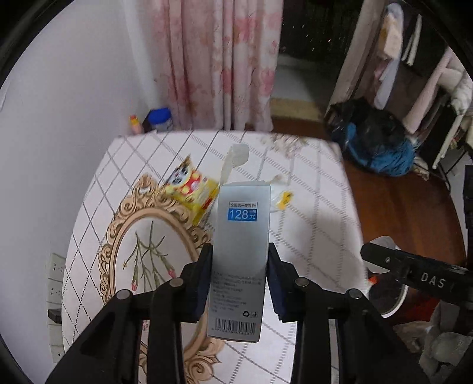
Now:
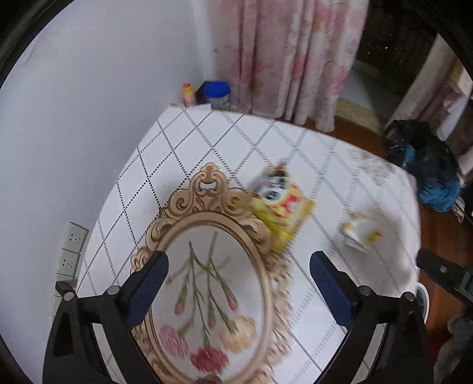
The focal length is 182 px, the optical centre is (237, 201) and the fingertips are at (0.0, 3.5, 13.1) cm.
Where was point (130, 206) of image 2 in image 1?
[94, 217]
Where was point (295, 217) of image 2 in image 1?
[199, 193]
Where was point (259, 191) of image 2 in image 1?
[169, 180]
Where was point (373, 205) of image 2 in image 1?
[283, 175]
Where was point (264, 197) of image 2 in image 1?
[172, 183]
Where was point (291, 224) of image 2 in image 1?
[197, 198]
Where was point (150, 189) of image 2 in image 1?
[106, 201]
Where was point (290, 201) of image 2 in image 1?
[193, 181]
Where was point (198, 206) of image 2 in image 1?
[139, 205]
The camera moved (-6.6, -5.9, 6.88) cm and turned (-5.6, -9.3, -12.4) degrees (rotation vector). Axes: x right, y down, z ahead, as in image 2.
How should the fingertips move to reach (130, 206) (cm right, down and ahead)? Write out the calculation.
In image 1: (94, 217)
Lens distortion: too large to triangulate
Depth by eye ≈ 24.4 cm
Right of the camera ≈ -16.3 cm
Down from the camera ≈ 0.8 cm
Offset = (right, down, depth) - fingertips = (-16.3, 0.8, 24.4) - (0.0, 3.5, 13.1) = (-16.3, -2.7, 11.3) cm
Between the fingers? no
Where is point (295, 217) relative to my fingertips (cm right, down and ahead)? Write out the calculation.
In image 1: (199, 193)
Lens distortion: small
Without the rotation = (199, 193) rotated by (5.6, 9.3, 12.4) degrees = (233, 171)
Parallax in x = 233 - 295 = -62 px
Pixels from centre = 233 - 237 = -4 px
Depth = (focal length * move right - pixels from centre * move ahead) / parallax = (182 * (-6.6) - (-4) * 6.88) / (-62) = (-1201.2 - (-27.52)) / (-62) = -1173.68 / (-62) = 18.9 cm
Right of the camera ≈ 6.3 cm
Down from the camera ≈ 1.7 cm
Offset = (right, down, depth) - fingertips = (6.3, 1.7, 18.9) - (0.0, 3.5, 13.1) = (6.3, -1.8, 5.8) cm
Between the fingers? no
